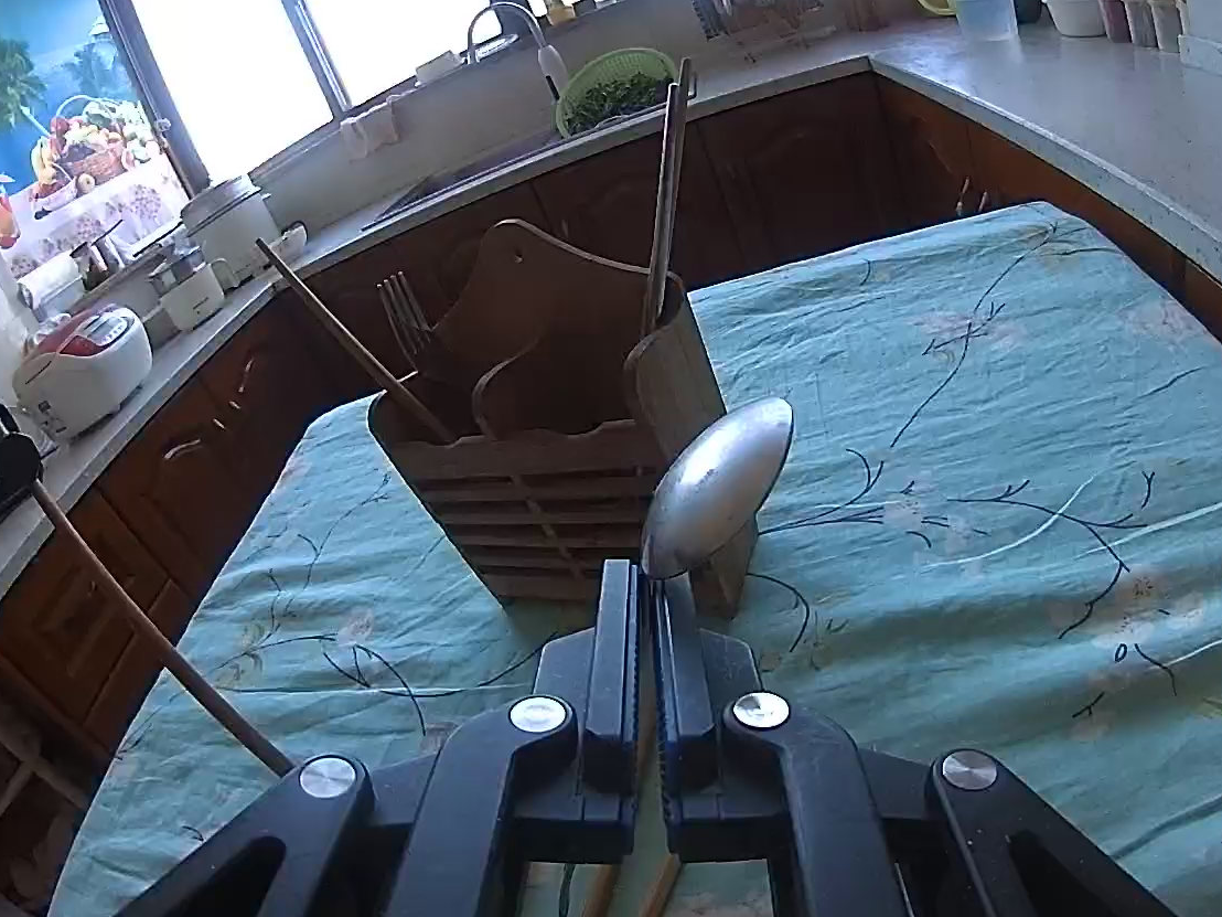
To grasp the metal spoon at <716, 484>, the gripper must open about 1.6cm.
As the crow flies, the metal spoon at <716, 484> to the teal floral cloth at <1047, 534> is 22.0cm.
The span of the metal spoon at <716, 484> along its longest direction is 3.9cm.
Between the teal floral cloth at <1047, 534> and the metal spoon at <716, 484>, the one lying at greater depth is the teal floral cloth.
